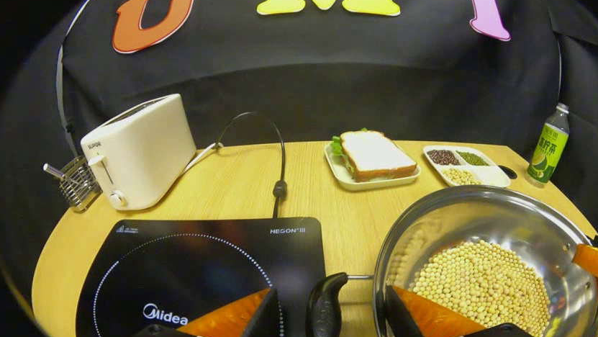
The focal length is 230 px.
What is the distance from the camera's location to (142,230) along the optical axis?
22.1 cm

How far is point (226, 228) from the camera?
0.726 feet

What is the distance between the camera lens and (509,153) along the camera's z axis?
1.368 feet

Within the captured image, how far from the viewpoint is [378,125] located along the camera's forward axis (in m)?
0.57

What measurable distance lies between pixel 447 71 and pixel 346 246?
574 millimetres

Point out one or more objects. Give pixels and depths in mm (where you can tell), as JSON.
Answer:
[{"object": "toaster", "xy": [138, 151]}, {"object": "wire holder", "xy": [73, 181]}, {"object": "cooktop", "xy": [195, 277], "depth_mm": 167}, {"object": "divided tray", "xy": [466, 166], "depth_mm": 329}, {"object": "pot", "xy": [491, 271], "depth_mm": 153}, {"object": "bottle", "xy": [548, 143]}]

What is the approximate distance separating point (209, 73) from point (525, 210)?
26.99 inches

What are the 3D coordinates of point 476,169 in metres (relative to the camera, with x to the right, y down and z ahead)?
(0.308, -0.007, 0.318)

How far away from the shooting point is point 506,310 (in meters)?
0.10

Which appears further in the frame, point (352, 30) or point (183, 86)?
point (183, 86)

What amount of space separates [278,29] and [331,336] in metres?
0.62

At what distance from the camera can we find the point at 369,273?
206 millimetres

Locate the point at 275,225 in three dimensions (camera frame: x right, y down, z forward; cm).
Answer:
(-2.5, 6.3, 22.0)

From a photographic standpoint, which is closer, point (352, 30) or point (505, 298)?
point (505, 298)

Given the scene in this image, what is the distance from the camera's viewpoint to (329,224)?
0.28 m

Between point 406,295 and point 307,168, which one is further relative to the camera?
point 307,168

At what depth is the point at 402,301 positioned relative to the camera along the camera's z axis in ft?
0.34

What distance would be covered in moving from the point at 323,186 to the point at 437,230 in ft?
0.65
